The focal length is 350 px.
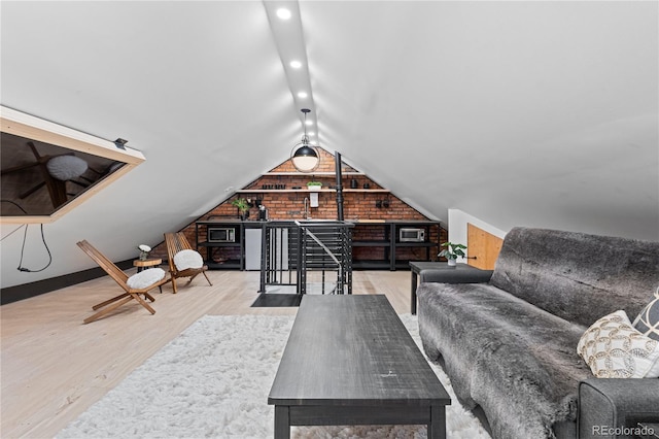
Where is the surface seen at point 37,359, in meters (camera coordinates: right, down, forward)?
(-2.16, 1.03, 2.55)

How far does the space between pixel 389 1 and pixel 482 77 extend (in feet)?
1.92

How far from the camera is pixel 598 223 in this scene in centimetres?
234

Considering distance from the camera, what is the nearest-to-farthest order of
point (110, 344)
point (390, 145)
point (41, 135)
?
1. point (41, 135)
2. point (110, 344)
3. point (390, 145)

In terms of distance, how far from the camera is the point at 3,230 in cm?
311

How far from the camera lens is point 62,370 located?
93.0 inches

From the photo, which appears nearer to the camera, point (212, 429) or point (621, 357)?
point (621, 357)

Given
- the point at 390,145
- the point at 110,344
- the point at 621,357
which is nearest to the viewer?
the point at 621,357

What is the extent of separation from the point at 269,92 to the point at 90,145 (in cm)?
171

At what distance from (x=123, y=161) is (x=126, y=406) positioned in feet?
6.95

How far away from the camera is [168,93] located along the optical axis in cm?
261

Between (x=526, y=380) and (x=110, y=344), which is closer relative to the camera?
(x=526, y=380)

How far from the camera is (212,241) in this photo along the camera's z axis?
6602 mm

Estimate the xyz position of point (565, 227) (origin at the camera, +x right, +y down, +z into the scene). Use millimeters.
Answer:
(1919, 63, 2803)

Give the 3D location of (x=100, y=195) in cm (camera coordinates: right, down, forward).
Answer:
(-236, -25, 356)

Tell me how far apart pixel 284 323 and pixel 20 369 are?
6.38 feet

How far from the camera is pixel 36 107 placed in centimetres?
213

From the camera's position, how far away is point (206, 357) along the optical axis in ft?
8.27

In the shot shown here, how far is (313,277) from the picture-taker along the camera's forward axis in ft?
19.4

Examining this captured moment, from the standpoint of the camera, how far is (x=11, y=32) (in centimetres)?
159

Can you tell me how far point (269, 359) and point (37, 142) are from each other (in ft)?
7.15

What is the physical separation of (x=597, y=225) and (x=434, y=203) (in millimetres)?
2900
